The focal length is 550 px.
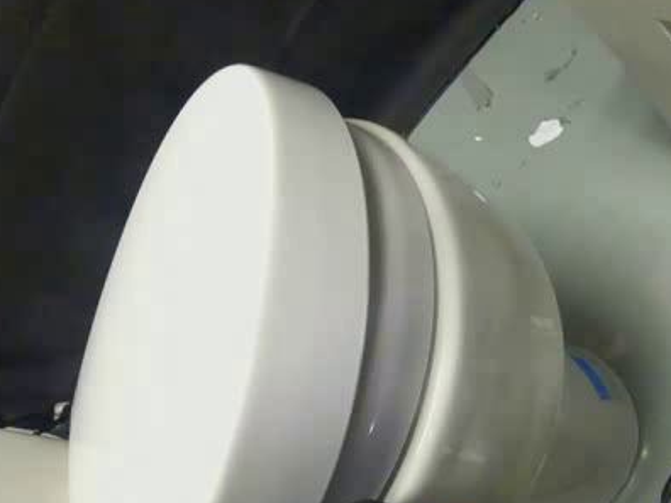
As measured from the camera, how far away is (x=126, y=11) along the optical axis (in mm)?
769

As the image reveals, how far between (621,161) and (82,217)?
901 millimetres

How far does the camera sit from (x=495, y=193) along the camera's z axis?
793mm

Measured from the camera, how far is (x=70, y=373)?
119.5cm

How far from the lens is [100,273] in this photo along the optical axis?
42.06 inches

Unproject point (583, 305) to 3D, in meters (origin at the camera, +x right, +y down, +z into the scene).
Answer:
(0.297, 0.067, 0.614)

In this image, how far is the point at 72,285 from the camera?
106.0cm

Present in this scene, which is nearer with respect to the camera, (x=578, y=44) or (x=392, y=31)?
(x=578, y=44)

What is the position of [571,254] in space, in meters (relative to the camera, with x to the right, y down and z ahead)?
(0.296, -0.002, 0.654)

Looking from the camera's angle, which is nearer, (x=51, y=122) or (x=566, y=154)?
(x=566, y=154)

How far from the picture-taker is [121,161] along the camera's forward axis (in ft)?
3.06

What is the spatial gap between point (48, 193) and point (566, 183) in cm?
85.3

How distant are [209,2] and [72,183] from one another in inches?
17.20

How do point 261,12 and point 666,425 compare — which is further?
point 261,12

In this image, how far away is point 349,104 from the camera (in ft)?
3.36

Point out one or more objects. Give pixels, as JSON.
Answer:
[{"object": "bowl", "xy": [483, 359]}, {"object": "toilet lid", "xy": [217, 326]}]

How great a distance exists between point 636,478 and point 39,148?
1.02 metres

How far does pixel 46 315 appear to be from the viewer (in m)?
1.08
